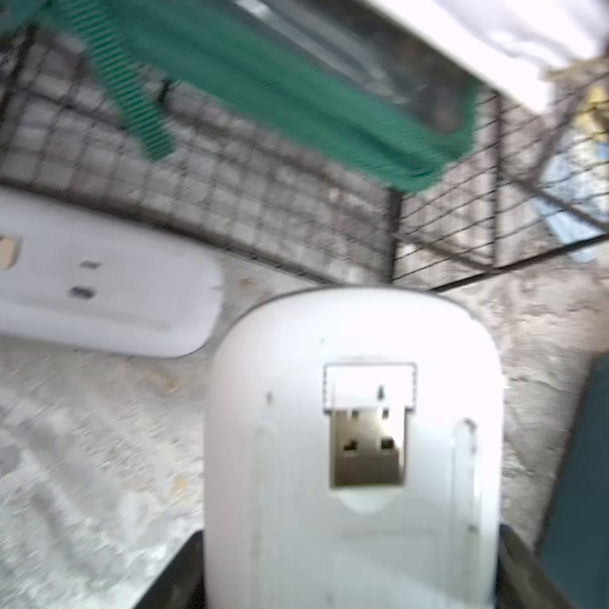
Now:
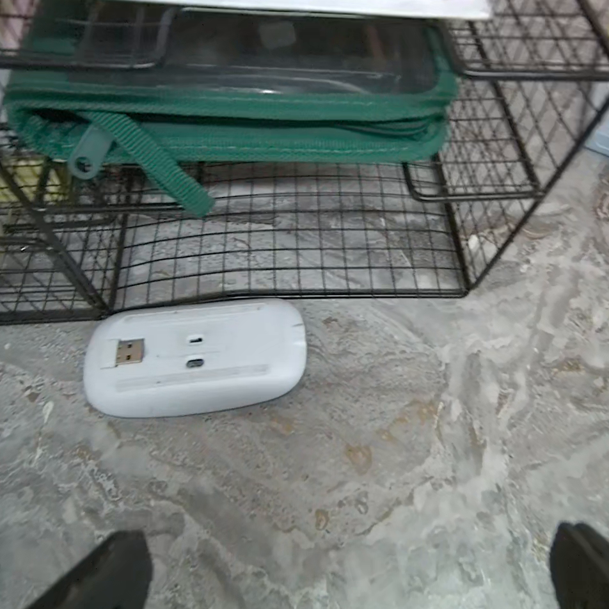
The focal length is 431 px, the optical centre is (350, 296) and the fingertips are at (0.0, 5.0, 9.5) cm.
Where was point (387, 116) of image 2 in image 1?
[400, 144]
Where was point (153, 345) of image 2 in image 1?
[32, 251]
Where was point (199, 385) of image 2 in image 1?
[80, 319]
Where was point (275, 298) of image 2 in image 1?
[198, 243]
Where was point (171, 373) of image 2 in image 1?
[47, 294]
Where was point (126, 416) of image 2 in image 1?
out of view
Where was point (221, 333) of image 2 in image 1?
[125, 268]
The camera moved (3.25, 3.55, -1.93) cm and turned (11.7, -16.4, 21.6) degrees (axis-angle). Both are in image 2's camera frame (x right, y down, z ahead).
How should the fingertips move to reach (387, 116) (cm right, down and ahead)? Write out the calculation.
Match in image 1: (400, 144)
Lens distortion: small
Corrected for the turn = (400, 144) rotated by (-11.7, 16.4, -21.6) degrees = (478, 200)
Shift in x = 478 - 387 = 91 px
Pixels from centre = 478 - 350 = 128 px
Depth = (focal length · move right - pixels from centre · move ahead) / shift = (431 · 3.25 - 128 · (-1.93)) / 91 = (1400.75 - (-247.04)) / 91 = 1647.79 / 91 = 18.1 cm
Right of the camera ≈ 1.5 cm
Down from the camera ≈ -7.1 cm
From the fingertips = (right, down, depth) - fingertips = (1.5, -7.1, 18.1) - (0.0, 5.0, 9.5) = (1.5, -12.1, 8.6) cm
Is that point where the fingertips would close? no
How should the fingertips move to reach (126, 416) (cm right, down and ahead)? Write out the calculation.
Match in image 1: out of view, so can't triangulate
Estimated depth ≈ 20.5 cm
Right of the camera ≈ -10.6 cm
Down from the camera ≈ 5.3 cm
From the fingertips = (right, down, depth) - fingertips = (-10.6, 5.3, 20.5) - (0.0, 5.0, 9.5) = (-10.6, 0.3, 11.0) cm
Is that point where the fingertips would close? no
